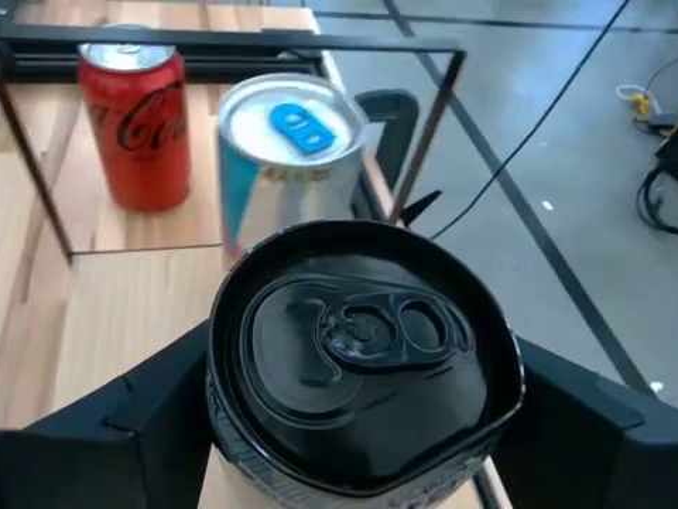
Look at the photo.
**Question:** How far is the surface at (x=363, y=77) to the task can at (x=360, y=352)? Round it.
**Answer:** 221 centimeters

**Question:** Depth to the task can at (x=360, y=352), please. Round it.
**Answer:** 8 centimeters

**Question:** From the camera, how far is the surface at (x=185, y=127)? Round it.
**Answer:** 31 centimeters

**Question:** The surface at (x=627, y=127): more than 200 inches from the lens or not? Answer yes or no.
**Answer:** No

